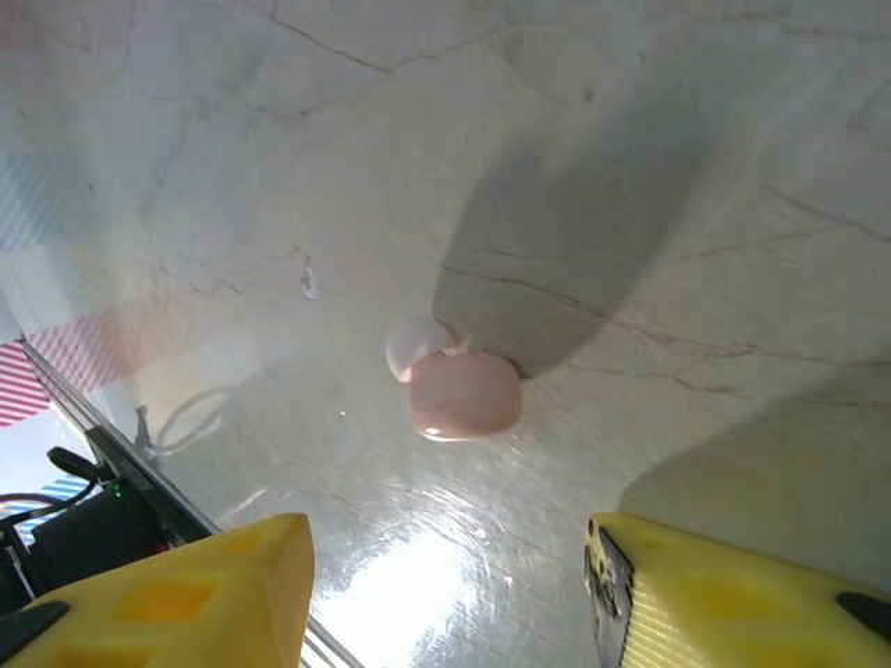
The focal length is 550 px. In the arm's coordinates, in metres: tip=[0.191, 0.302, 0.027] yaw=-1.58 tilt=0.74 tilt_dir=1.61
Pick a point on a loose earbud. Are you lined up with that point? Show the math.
Loose earbud: pixel (464, 394)
Going straight down, the gripper lands at: (509, 486)
Gap right in the picture ≈ -0.003 m
Gap up in the picture ≈ 0.025 m
Picture right, in the arm's axes = (cos(yaw), sin(yaw)) = (cos(-1.58), sin(-1.58)) = (-0.009, -1.000)
Picture up, in the arm's axes = (-sin(yaw), cos(yaw)) = (1.000, -0.009)
Move = gap right · picture right + gap up · picture up = -0.003 · (-0.009, -1.000) + 0.025 · (1.000, -0.009) = (0.025, 0.003) m
Goal = tip + move = (0.191, 0.302) + (0.025, 0.003) = (0.216, 0.305) m
Distance to move = √(0.025² + 0.003²) = 0.025 m
Lined up (within 0.02 m)? 0.025 ≥ 0.02, so no
